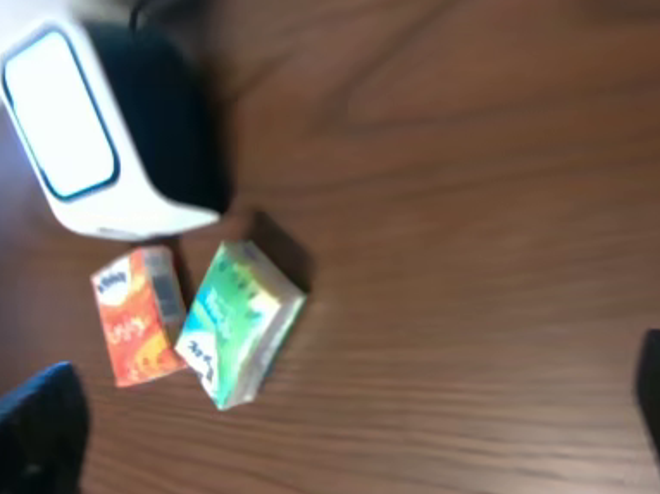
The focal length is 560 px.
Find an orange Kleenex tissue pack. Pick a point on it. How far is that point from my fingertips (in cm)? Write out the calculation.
Where the fingertips would meet: pixel (341, 394), depth ~ 9.5 cm
Orange Kleenex tissue pack: pixel (138, 302), depth ~ 33.2 cm
Ahead = object depth - fingertip depth = 33.2 - 9.5 = 23.7 cm
Right of the fingertips ~ -12.2 cm
Down from the fingertips ~ 3.3 cm
Total distance = sqrt(ahead**2 + right**2 + down**2) = sqrt(23.7**2 + (-12.2)**2 + 3.3**2) = 26.9 cm
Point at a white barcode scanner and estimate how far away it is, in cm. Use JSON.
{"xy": [104, 102], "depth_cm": 27.7}
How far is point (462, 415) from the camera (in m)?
0.24
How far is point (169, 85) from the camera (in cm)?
31.9
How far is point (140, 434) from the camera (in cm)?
37.3
